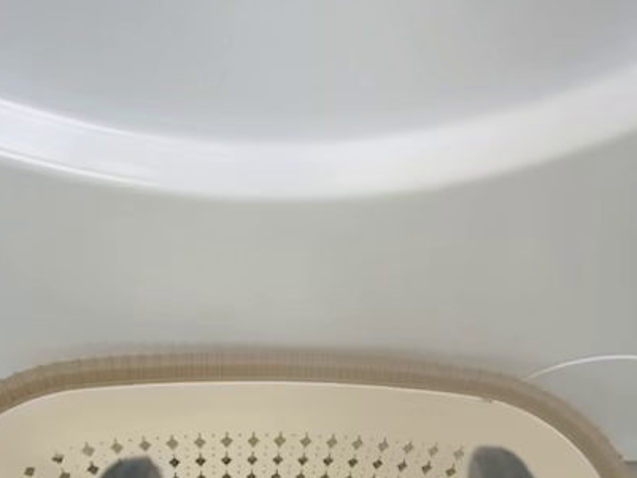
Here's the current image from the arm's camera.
(1) Camera distance of the point at (x=177, y=18), in inches? Number only.
Solution: 9.5
(2) So which is further, the point at (x=178, y=180) or the point at (x=440, y=292)?
Solution: point at (x=440, y=292)
(3) The point at (x=389, y=327) — depth, in inches? Number only.
Solution: 13.2
(4) What's the depth to the point at (x=251, y=131), in inches? Number only.
Solution: 10.7
(5) What depth does the camera see the point at (x=628, y=246) at, in inches? Number only.
Solution: 12.0
